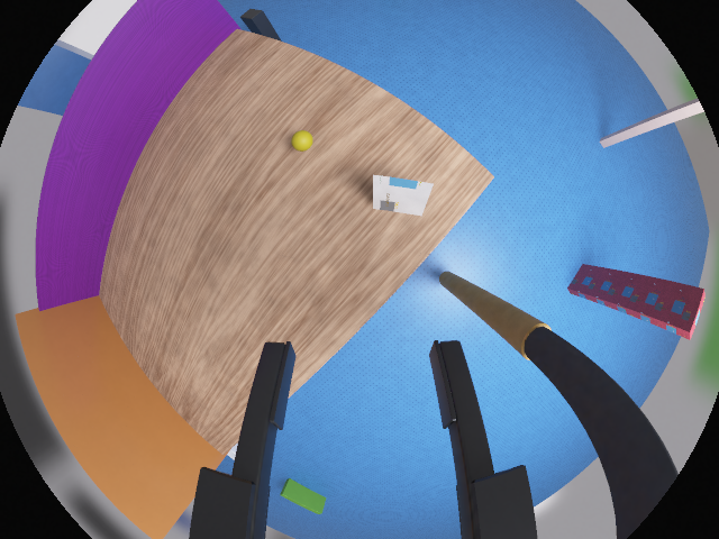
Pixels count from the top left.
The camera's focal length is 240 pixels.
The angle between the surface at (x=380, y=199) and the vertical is 25 degrees.
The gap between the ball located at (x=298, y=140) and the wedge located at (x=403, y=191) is 6 inches.
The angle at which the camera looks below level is 80 degrees.
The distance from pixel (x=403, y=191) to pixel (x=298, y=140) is 9 inches.
